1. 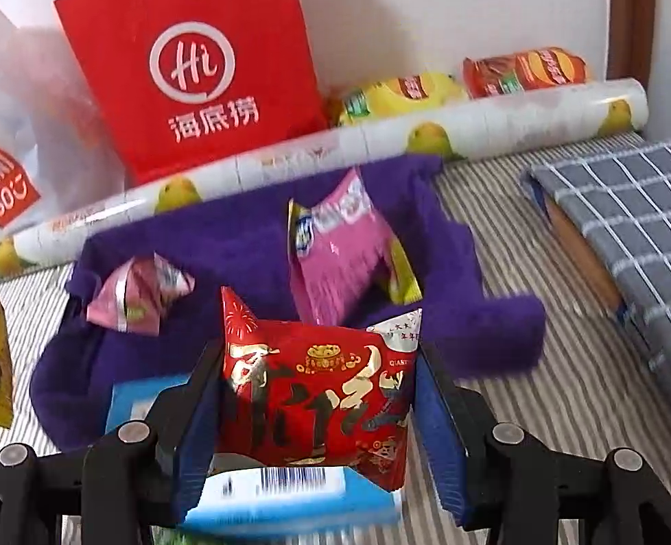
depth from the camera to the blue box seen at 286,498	16.9 cm
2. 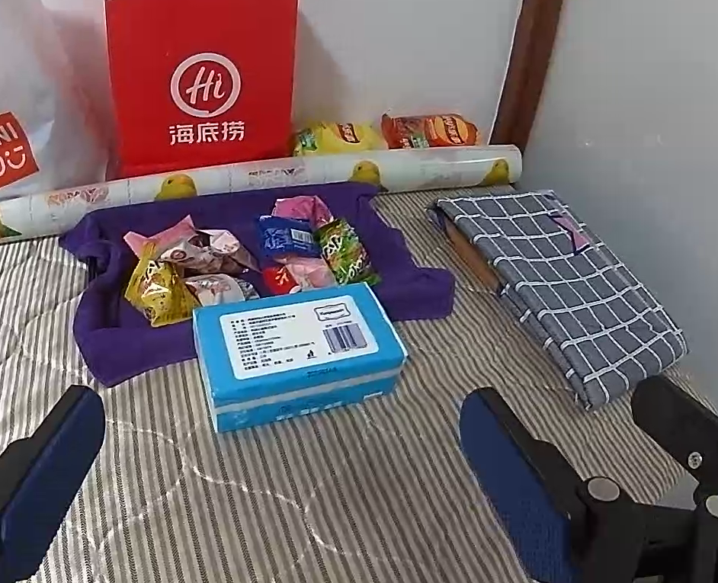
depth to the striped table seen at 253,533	29.3 cm
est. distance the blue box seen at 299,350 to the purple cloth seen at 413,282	16.6 cm
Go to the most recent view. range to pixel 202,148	55.4 cm
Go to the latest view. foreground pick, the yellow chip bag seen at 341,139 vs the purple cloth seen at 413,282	The purple cloth
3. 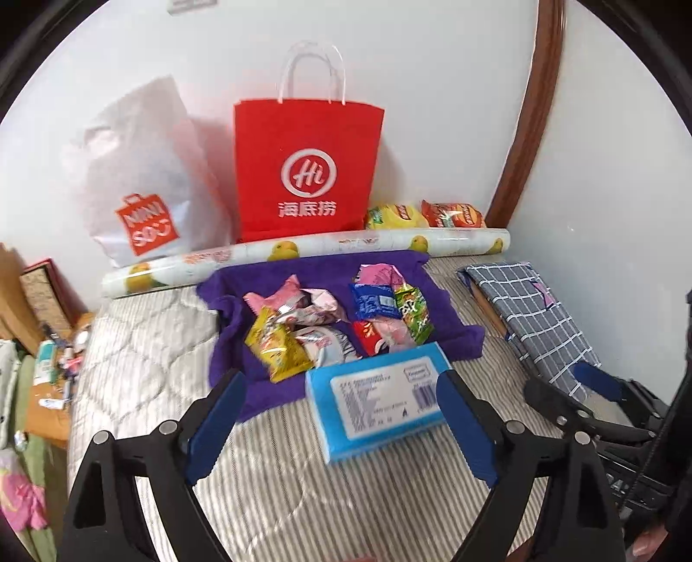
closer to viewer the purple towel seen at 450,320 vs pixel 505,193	The purple towel seen at 450,320
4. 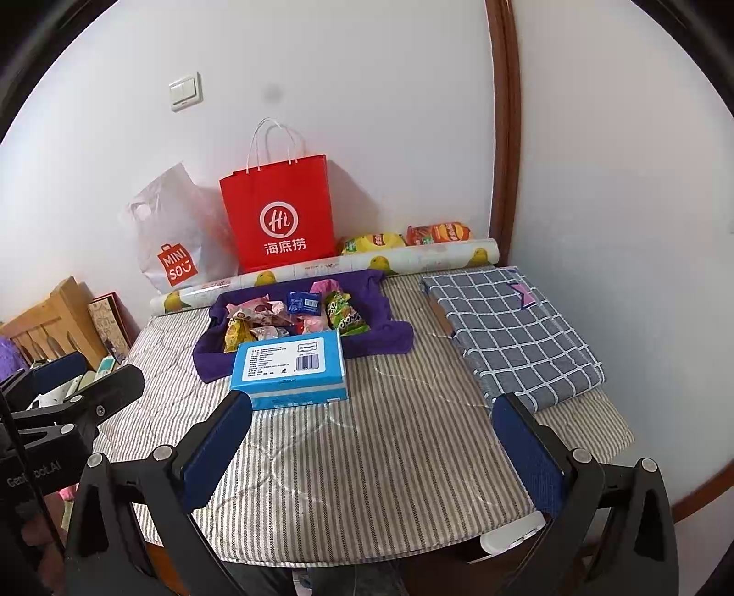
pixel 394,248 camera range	61.6 cm
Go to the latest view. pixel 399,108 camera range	54.8 cm
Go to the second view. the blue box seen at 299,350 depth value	35.2 cm
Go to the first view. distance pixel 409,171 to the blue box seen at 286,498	28.1 cm
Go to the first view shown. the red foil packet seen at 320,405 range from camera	10.1 cm
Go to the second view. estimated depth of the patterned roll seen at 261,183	55.6 cm
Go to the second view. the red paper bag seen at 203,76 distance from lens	48.7 cm
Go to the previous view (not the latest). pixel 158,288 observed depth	36.1 cm
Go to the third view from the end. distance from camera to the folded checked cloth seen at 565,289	52.4 cm
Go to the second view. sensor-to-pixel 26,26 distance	33.9 cm
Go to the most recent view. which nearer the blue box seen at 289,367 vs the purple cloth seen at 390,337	The blue box
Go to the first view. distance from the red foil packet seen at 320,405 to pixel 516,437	4.7 cm
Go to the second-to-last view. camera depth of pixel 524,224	61.7 cm
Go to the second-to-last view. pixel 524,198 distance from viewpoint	58.9 cm
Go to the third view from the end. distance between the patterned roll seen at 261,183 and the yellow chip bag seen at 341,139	17.7 cm
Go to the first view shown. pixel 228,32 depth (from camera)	33.3 cm
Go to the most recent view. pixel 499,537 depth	21.5 cm
